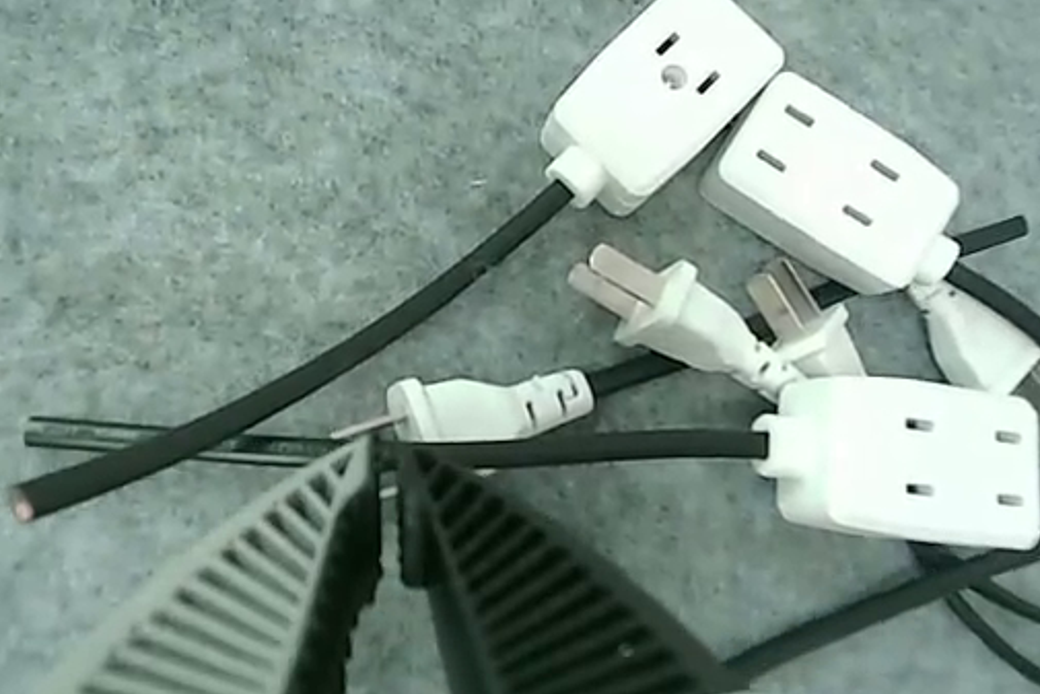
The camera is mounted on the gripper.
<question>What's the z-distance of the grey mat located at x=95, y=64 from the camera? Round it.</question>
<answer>It's 7 inches away.</answer>
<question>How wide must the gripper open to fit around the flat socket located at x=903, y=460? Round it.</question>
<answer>Around 1 inch across.</answer>
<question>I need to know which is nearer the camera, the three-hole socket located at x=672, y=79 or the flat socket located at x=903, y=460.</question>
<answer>The flat socket sits closer.</answer>
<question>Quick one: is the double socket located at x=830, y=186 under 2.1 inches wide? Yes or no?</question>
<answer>Yes.</answer>
